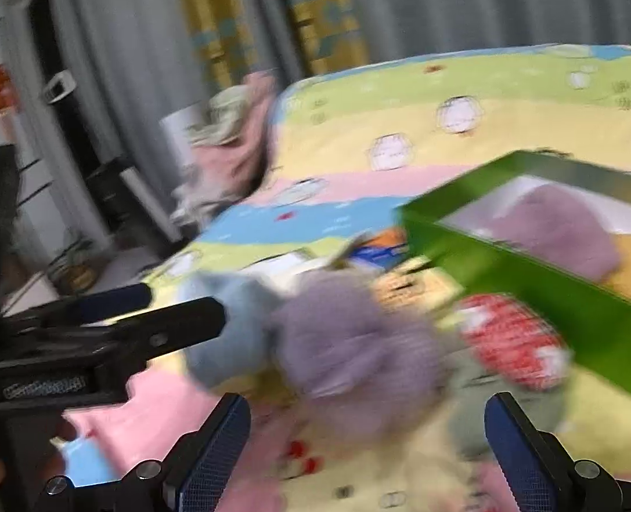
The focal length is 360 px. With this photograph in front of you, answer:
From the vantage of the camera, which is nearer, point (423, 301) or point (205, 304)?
point (205, 304)

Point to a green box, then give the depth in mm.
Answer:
(576, 304), 168 mm

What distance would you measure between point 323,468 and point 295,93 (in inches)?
29.05

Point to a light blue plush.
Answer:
(233, 327)

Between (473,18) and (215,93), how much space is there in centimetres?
92.8

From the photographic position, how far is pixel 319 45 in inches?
40.01

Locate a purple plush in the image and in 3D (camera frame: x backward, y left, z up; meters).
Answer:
[355,351], at (-0.186, -0.021, -0.051)

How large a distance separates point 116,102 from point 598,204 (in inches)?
74.33

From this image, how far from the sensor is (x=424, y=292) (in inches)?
10.84

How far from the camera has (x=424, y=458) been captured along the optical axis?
17.8 centimetres

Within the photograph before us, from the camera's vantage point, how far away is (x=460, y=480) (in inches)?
6.03

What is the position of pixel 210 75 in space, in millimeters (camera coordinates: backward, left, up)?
(-1192, 413, 686)

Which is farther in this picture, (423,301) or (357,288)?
(423,301)

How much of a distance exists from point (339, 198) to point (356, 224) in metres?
0.111

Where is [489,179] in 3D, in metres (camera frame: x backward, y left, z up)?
(-0.355, -0.186, 0.089)

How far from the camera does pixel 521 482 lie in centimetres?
6.9

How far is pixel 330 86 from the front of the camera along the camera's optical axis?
69.9 centimetres

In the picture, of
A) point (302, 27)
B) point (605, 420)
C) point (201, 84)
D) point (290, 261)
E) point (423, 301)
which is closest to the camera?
point (605, 420)

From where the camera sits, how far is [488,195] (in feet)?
1.186

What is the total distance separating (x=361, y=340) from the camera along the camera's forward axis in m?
0.191
